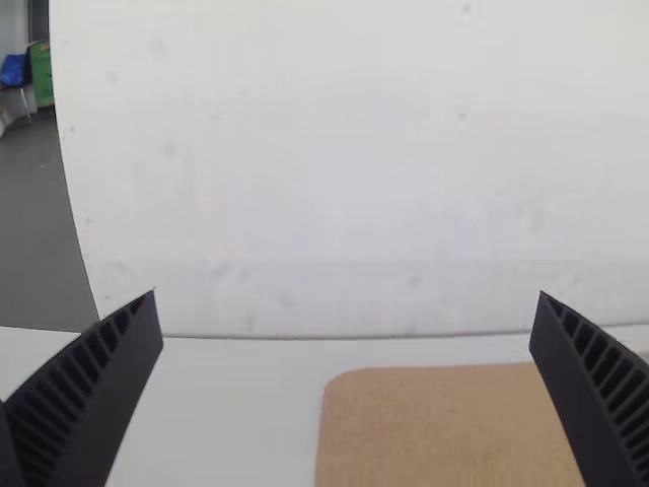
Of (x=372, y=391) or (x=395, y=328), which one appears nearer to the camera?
(x=372, y=391)

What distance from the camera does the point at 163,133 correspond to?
489 mm

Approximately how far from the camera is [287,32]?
1.435 ft

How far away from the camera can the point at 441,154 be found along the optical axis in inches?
19.82

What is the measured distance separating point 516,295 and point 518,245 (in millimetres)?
68

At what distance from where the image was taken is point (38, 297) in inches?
66.53

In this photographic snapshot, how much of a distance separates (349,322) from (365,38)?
0.311 m

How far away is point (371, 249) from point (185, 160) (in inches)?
8.04

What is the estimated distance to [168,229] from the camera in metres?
0.547

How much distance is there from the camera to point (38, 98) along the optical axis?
2.912 metres

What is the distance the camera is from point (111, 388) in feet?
0.320

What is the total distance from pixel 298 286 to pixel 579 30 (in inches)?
15.20

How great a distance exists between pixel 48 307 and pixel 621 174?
1743mm

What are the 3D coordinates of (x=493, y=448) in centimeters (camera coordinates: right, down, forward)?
(11.0, 14.9, 39.2)

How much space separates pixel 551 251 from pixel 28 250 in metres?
2.123

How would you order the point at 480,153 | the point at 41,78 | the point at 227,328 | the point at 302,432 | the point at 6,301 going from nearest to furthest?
the point at 302,432 < the point at 480,153 < the point at 227,328 < the point at 6,301 < the point at 41,78

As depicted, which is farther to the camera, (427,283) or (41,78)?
(41,78)

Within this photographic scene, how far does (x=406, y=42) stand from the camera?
1.450 feet

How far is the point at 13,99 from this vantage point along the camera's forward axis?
2.800 metres

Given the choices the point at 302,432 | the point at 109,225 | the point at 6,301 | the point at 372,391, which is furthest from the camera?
the point at 6,301

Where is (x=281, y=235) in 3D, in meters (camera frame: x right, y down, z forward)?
(-0.068, -0.017, 0.552)

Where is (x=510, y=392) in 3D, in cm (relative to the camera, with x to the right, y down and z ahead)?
(13.7, 11.8, 44.9)

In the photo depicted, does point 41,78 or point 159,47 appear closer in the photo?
point 159,47
